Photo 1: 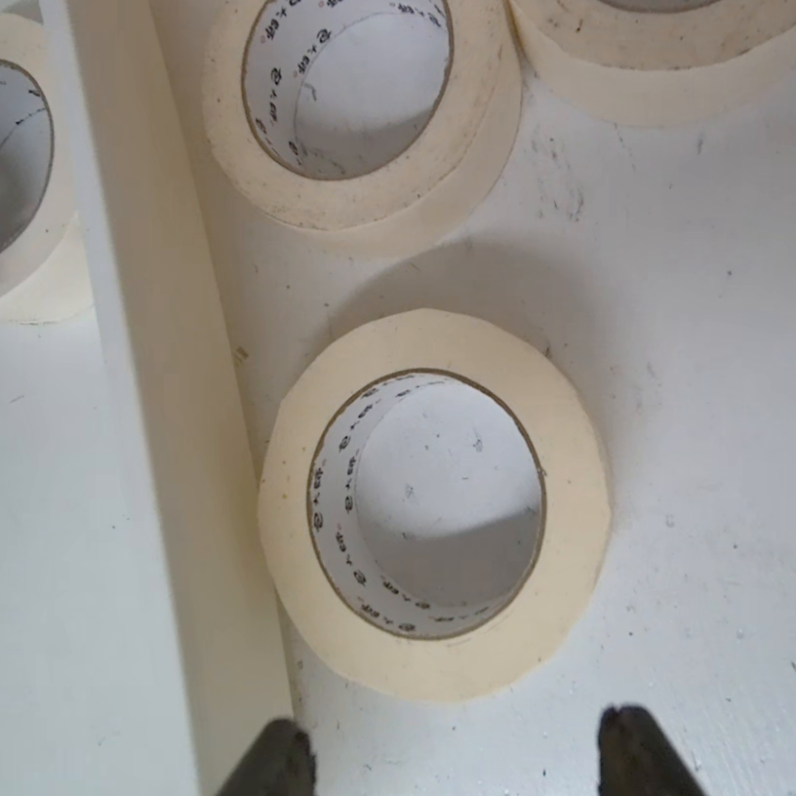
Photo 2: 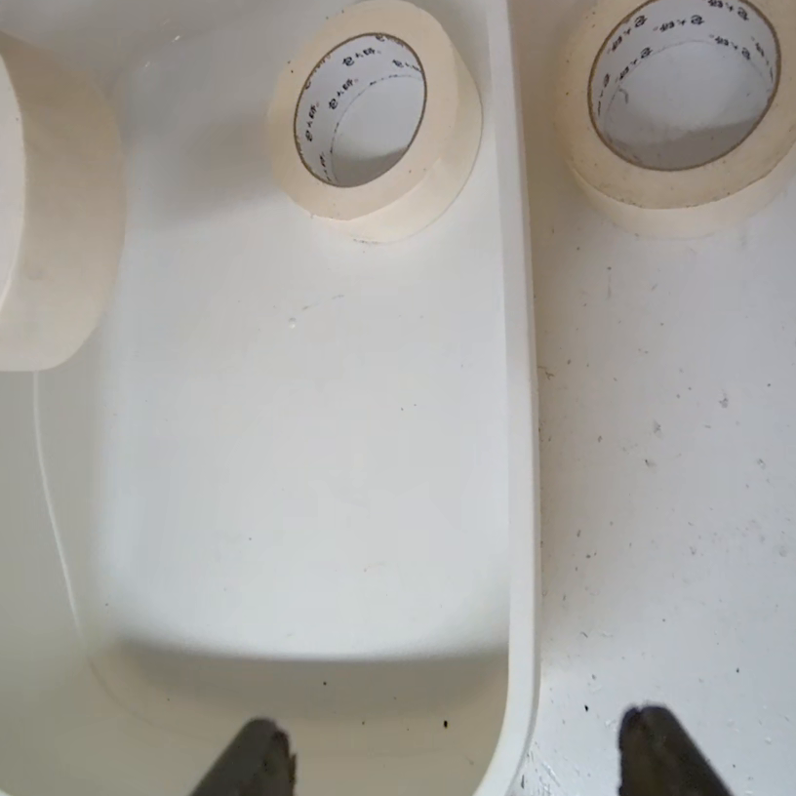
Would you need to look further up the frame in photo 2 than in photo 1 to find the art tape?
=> Yes.
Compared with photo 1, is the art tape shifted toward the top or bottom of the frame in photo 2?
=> Top.
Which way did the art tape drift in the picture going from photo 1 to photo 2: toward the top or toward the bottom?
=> Toward the top.
